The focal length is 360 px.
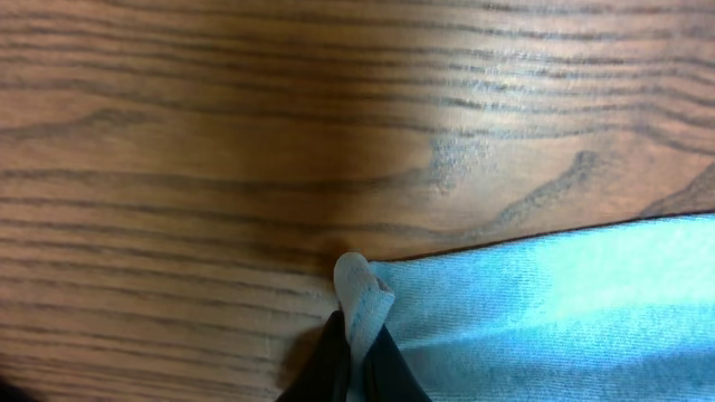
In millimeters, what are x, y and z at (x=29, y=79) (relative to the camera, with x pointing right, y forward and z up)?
(-84, 92, 31)

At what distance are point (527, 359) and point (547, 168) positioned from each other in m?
0.05

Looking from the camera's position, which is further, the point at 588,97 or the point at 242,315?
the point at 242,315

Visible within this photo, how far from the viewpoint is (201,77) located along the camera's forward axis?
89 millimetres

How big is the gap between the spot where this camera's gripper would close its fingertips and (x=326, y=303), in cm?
1.2

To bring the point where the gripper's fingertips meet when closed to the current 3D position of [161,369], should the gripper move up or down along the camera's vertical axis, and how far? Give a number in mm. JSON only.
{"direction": "down", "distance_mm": 19}

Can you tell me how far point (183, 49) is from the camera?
0.286ft

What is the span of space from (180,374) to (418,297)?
3.15 inches

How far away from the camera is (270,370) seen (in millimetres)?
111

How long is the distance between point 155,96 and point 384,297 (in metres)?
0.07

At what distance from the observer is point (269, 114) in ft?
0.29

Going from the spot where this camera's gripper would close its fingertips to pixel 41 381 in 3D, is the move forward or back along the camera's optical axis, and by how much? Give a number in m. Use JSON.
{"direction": "forward", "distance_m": 0.024}

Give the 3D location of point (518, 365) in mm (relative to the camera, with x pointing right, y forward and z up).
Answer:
(45, 103, -47)

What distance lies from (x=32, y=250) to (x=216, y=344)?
0.06 metres

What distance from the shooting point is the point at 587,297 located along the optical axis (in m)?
0.10

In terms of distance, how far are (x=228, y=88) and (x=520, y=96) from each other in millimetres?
70

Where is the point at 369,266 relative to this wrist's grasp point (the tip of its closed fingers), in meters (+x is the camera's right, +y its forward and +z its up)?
(0.004, 0.002, 0.017)

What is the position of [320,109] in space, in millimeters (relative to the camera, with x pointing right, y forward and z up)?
(-10, 89, 22)

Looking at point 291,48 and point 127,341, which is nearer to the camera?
point 291,48

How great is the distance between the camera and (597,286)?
0.306ft

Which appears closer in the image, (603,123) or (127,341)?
(603,123)

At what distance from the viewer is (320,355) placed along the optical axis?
69 millimetres

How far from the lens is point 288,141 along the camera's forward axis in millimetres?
91

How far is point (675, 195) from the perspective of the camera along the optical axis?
3.47 inches

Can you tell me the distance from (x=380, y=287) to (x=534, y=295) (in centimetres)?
4.3
